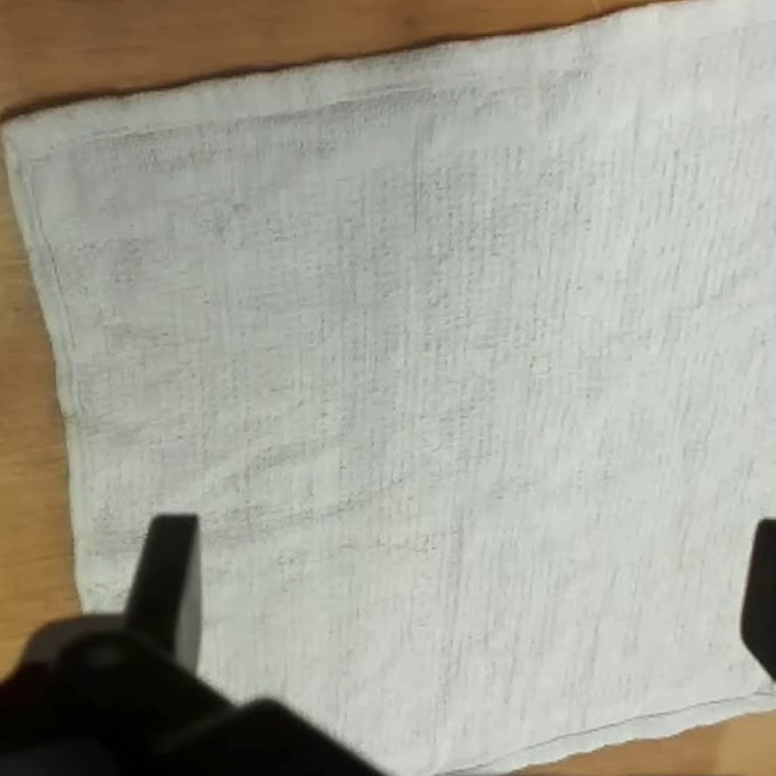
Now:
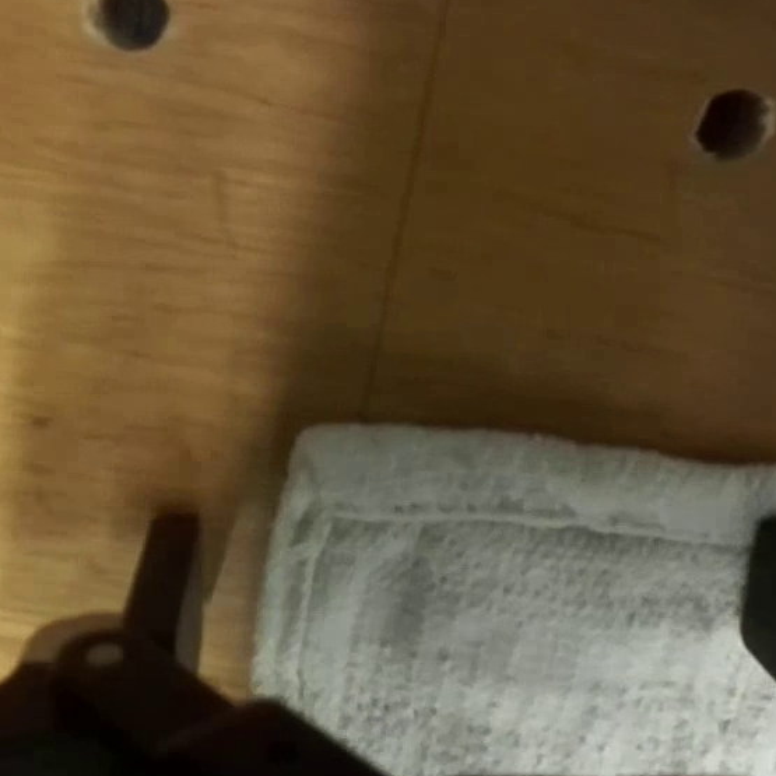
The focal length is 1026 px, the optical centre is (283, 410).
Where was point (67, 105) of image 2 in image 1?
out of view
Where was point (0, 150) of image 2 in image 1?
out of view
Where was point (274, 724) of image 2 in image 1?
on the gripper
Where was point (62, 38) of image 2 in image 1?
out of view
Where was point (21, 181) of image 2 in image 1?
out of view
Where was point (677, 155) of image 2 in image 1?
out of view
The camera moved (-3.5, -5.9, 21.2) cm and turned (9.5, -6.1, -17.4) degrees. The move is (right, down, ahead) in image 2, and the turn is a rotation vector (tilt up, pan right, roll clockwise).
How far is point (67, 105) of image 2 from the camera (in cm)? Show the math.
In image 1: out of view, so can't triangulate
Depth ≈ 13.6 cm
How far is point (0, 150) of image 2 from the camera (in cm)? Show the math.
In image 1: out of view, so can't triangulate
Depth ≈ 13.8 cm
